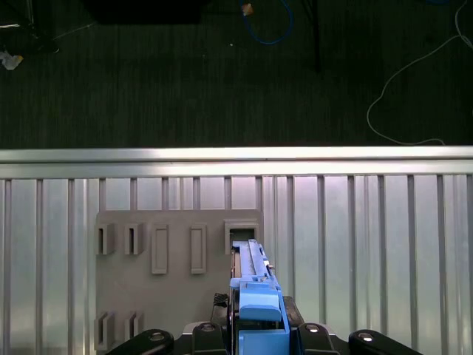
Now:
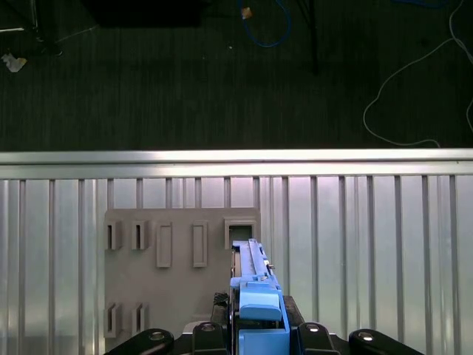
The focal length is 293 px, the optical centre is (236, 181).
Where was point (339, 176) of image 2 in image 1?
[348, 175]
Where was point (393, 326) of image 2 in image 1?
[406, 333]
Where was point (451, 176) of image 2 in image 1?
[468, 175]
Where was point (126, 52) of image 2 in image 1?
[124, 49]
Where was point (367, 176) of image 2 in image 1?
[378, 175]
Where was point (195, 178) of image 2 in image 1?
[193, 178]
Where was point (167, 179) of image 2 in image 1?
[163, 178]
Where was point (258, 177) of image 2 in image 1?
[261, 177]
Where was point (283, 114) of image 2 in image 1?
[285, 113]
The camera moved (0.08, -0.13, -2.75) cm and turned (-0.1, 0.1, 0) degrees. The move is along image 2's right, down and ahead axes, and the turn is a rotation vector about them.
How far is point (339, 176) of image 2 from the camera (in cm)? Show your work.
Match in image 1: (348, 175)
Lens distortion: small
Corrected for the turn = (348, 175) rotated by (0.1, -0.1, 0) degrees = (347, 174)
Shift in x = 347 - 339 = 8 px, too small to triangulate
Depth ≈ 40.9 cm
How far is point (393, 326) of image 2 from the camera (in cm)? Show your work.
Match in image 1: (406, 333)
Lens distortion: small
Corrected for the turn = (406, 333) rotated by (0.1, -0.1, 0) degrees = (405, 332)
Shift in x = 405 - 393 = 12 px
Pixels from centre = 405 - 236 = 169 px
Depth = (focal length * move right - pixels from centre * move ahead) / shift = (293 * 0.08 - 169 * (-2.75)) / 12 = (23.44 - (-464.75)) / 12 = 488.19 / 12 = 40.7 cm
